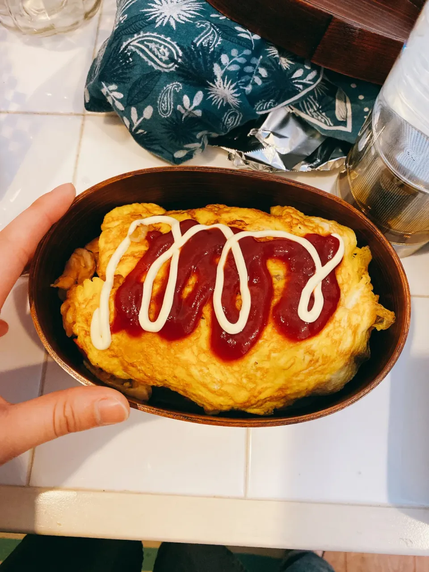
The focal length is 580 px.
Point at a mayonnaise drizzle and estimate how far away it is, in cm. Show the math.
Position in the image: (241, 269)
Endpoints: (100, 293), (339, 262)
Apparent size = √((339 − 100)² + (293 − 262)²) = 241 px
True size ≈ 10.9 cm
Distance from the camera = focal length × true size ÷ apparent size = 580 × 10.9 ÷ 241 = 26.2 cm
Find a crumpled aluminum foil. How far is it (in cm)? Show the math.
Position in the image: (283, 146)
Endpoints: (210, 141), (348, 149)
Apparent size = √((348 − 210)² + (149 − 141)²) = 138 px
True size ≈ 7.7 cm
Distance from the camera = focal length × true size ÷ apparent size = 580 × 7.7 ÷ 138 = 32.4 cm
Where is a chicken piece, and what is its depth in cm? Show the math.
Position in the image: (77, 269)
Endpoints: (60, 288), (92, 253)
Apparent size = √((92 − 60)² + (288 − 253)²) = 47 px
True size ≈ 2.4 cm
Distance from the camera = focal length × true size ÷ apparent size = 580 × 2.4 ÷ 47 = 29.6 cm
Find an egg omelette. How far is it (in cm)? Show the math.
Position in the image: (193, 352)
Endpoints: (62, 304), (387, 327)
Apparent size = √((387 − 62)² + (327 − 304)²) = 326 px
True size ≈ 15.0 cm
Distance from the camera = focal length × true size ÷ apparent size = 580 × 15.0 ÷ 326 = 26.7 cm
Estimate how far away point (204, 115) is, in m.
0.300
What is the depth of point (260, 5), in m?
0.270
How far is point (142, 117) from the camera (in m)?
0.307
